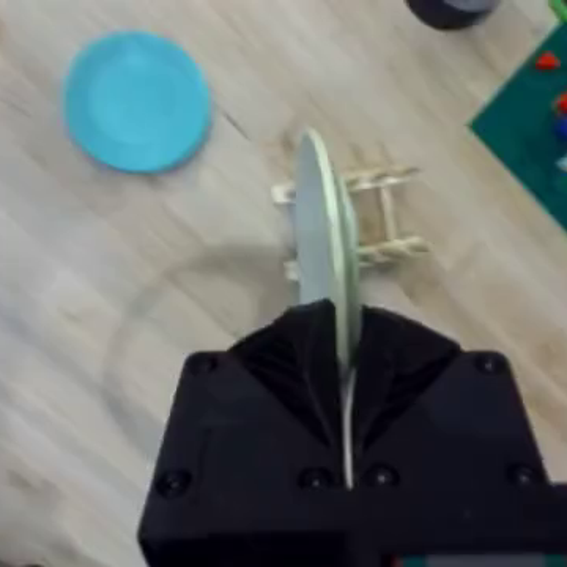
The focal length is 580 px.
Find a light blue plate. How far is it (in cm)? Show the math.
Position in the image: (136, 88)
Opposite edges: (65, 102), (210, 102)
Size in the image = 210 - 65 = 145 px
Physical size ~ 11.3 cm
Depth = focal length * physical size / size in the image = 580 * 11.3 / 145 = 45.2 cm
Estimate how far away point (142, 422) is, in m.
0.49
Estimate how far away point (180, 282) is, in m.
0.49
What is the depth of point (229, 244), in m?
0.50
